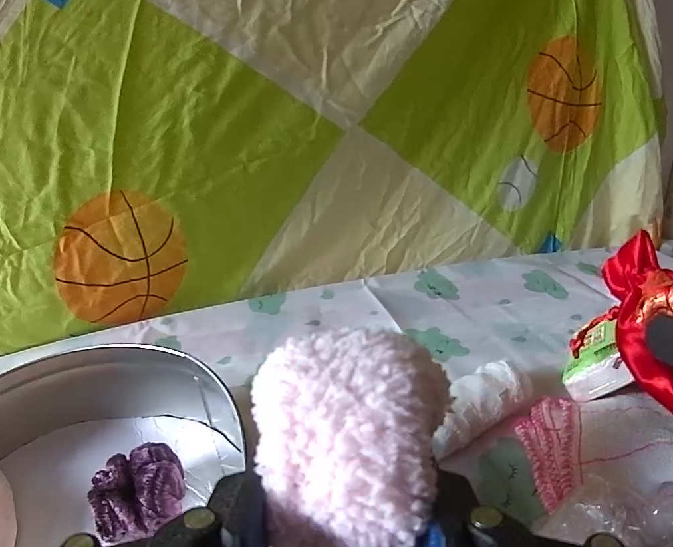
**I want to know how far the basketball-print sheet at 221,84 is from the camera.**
Approx. 33 cm.

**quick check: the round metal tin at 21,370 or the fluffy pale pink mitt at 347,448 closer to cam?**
The fluffy pale pink mitt.

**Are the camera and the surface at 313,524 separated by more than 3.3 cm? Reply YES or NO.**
YES.

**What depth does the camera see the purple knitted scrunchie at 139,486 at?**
Approx. 16 cm.

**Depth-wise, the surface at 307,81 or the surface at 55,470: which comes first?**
The surface at 55,470.

